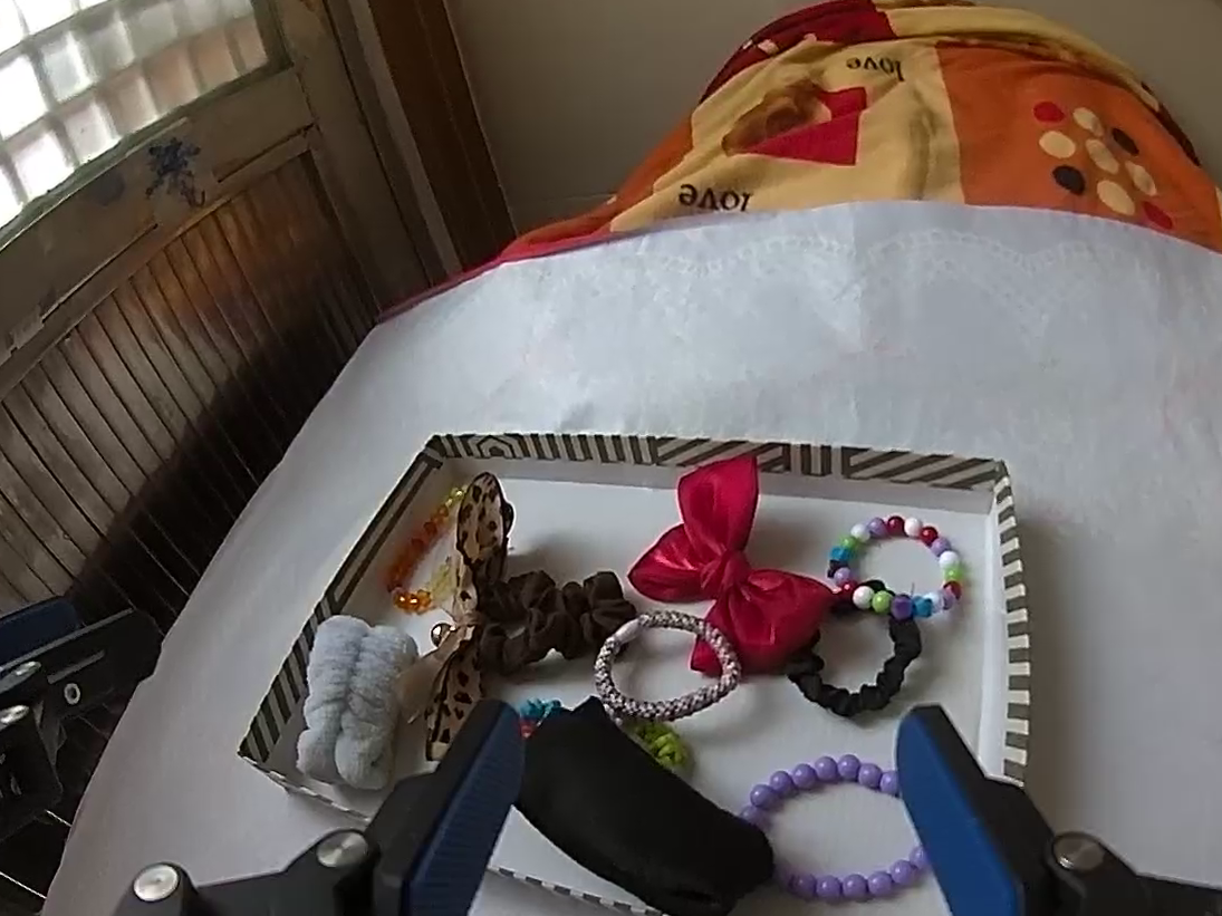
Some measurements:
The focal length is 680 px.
### Tap the black scrunchie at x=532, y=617 on its side farthest from the red bow. Does it scoot right or left as the camera sees it?
right

### Does nudging the black scrunchie toward the right edge of the picture mean closing in on the red bow sideways?
yes

